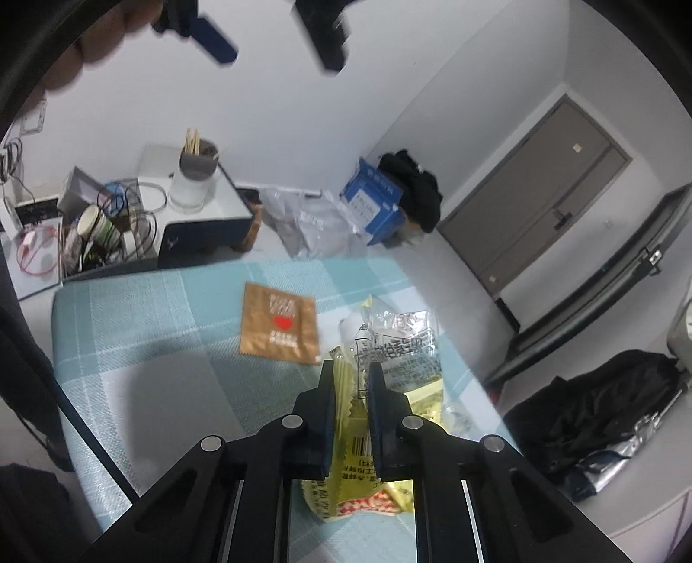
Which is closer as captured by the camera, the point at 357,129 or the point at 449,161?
the point at 357,129

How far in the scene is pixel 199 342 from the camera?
13.6cm

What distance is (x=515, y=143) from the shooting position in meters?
1.676

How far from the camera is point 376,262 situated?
0.322 meters

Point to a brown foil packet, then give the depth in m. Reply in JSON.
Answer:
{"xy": [279, 323], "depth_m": 0.176}

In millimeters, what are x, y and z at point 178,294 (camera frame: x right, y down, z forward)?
(-110, -3, 144)

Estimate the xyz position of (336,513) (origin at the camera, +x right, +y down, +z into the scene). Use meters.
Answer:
(-0.008, 0.117, 0.111)

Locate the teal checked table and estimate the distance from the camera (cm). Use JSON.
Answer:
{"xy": [143, 312], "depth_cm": 12.2}

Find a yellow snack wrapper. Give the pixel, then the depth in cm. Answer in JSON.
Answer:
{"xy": [353, 451], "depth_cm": 9.6}

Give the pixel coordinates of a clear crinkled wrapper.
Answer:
(402, 341)

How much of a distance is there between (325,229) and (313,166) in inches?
13.13

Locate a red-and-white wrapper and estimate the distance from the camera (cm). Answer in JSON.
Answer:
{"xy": [368, 507], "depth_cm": 12.3}

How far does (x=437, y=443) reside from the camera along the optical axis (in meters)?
0.065

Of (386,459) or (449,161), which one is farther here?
(449,161)

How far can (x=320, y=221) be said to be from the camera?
889 millimetres

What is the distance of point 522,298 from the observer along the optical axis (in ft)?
6.507

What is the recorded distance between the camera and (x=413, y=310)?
0.975 ft

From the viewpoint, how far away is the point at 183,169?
0.489 meters

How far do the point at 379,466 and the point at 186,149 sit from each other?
72.6cm

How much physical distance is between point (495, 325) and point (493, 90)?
1.624 m

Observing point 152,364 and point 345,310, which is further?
point 345,310

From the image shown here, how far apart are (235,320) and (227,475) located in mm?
117
